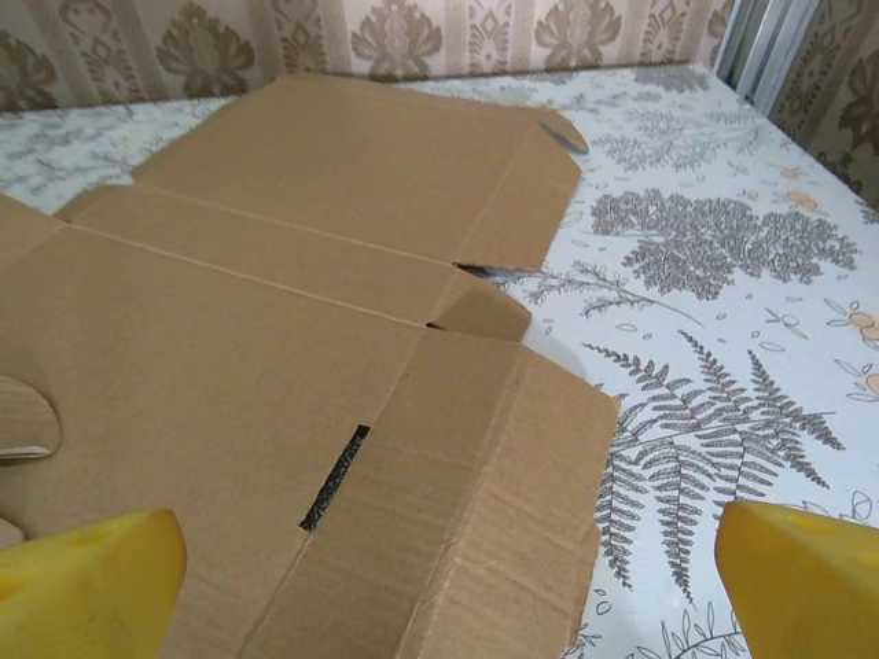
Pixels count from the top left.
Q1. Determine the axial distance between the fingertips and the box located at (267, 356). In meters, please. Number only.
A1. 0.116

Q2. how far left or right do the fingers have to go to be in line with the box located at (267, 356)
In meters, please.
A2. left by 0.069

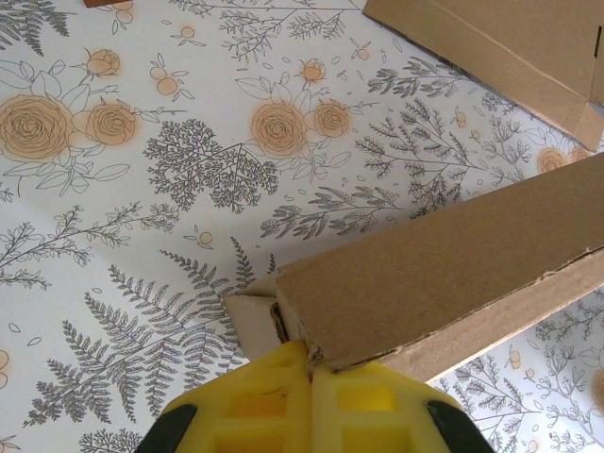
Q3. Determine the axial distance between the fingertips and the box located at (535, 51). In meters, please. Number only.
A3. 0.302

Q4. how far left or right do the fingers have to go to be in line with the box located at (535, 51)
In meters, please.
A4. right by 0.209

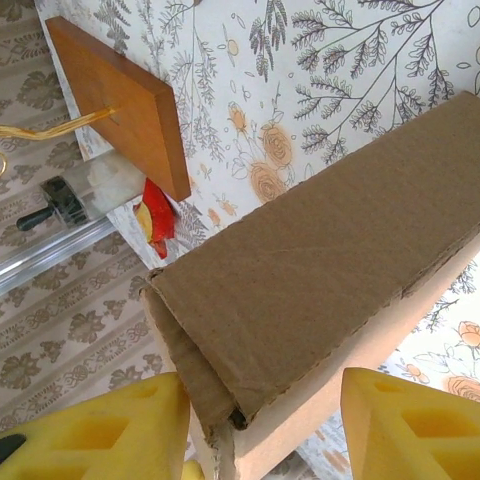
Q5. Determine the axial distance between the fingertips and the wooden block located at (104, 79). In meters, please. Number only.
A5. 0.331

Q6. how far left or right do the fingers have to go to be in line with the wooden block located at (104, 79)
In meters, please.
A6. left by 0.149

